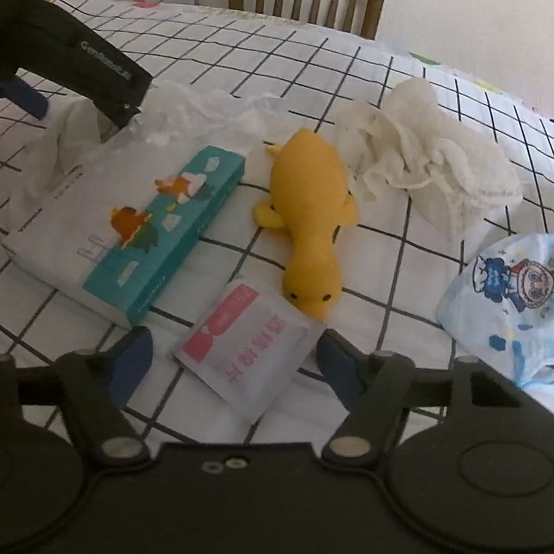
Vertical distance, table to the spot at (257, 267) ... 0.0 inches
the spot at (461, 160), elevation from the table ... 1.5 inches
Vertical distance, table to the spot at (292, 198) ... 0.8 inches
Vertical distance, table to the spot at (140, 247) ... 0.8 inches
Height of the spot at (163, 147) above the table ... 0.9 inches
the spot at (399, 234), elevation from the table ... 0.0 inches
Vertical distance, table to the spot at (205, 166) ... 0.8 inches
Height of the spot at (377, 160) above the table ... 0.8 inches
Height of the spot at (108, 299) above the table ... 0.8 inches
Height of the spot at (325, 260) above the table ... 0.8 inches
